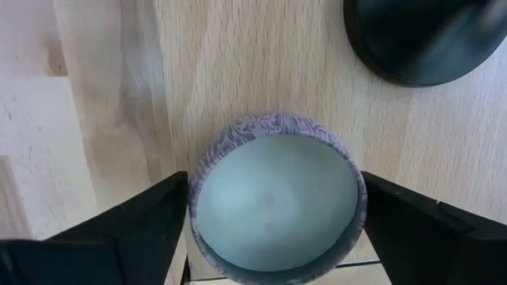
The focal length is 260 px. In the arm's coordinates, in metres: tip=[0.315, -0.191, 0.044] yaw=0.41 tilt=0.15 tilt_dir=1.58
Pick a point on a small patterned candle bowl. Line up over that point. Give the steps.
Small patterned candle bowl: at (272, 197)
Where the gripper would land: (277, 186)
Offset right in the picture ≈ -0.003 m
Offset up in the picture ≈ 0.000 m
Picture right, in the arm's axes = (cos(yaw), sin(yaw)) = (cos(0.41), sin(0.41)) = (0.917, 0.399)
Picture up, in the arm's axes = (-sin(yaw), cos(yaw)) = (-0.399, 0.917)
Move = offset right * picture right + offset up * picture up = -0.003 * (0.917, 0.399) + 0.000 * (-0.399, 0.917) = (-0.003, -0.001) m
Goal = tip + move = (0.315, -0.191) + (-0.003, -0.001) = (0.312, -0.192) m
Distance to move = sqrt((-0.003)^2 + (-0.001)^2) = 0.003 m
Already lined up (within 0.02 m)? 0.003 < 0.02, so yes
